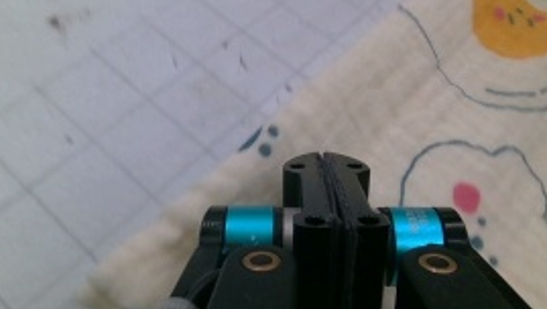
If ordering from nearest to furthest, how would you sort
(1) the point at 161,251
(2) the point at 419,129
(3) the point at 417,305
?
(3) the point at 417,305 < (1) the point at 161,251 < (2) the point at 419,129

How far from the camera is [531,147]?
0.450 ft

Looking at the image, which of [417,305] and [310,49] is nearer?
[417,305]

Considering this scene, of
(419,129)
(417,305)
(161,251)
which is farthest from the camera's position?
(419,129)

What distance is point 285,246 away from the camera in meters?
0.081

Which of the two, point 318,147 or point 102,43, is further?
point 102,43

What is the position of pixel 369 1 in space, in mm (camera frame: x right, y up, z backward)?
(36, 58, -168)

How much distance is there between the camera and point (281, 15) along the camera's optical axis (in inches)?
6.10

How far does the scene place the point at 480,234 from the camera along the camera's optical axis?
0.120 meters

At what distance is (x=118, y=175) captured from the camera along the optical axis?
4.53 inches

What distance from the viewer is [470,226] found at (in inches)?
4.74

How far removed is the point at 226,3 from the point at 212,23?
0.011 meters

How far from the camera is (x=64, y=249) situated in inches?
4.07

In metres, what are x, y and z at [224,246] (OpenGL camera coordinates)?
(-0.009, -0.017, -0.082)

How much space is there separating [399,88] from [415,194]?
0.148 feet

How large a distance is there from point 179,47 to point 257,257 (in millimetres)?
89

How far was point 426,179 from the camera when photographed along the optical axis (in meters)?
0.124

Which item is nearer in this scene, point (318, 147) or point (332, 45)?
point (318, 147)

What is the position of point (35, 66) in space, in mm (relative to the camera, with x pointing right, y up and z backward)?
(-69, 26, -129)

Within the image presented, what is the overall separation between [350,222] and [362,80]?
0.070 metres

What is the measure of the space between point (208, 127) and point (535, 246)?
9.8 centimetres

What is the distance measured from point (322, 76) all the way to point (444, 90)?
0.136 ft

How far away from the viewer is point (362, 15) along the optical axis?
0.163 metres
